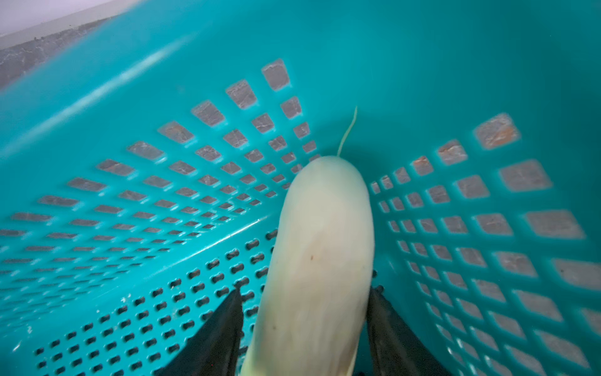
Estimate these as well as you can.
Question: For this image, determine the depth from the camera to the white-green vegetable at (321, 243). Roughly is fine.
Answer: approximately 3 inches

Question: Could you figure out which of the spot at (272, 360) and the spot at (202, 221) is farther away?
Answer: the spot at (202, 221)

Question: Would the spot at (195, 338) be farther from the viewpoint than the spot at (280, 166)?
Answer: nope

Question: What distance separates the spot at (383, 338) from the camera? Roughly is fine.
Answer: approximately 3 inches

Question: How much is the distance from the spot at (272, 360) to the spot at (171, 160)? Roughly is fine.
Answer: approximately 3 inches

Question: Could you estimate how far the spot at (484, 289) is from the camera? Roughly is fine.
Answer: approximately 3 inches

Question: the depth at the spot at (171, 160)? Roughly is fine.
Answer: approximately 3 inches

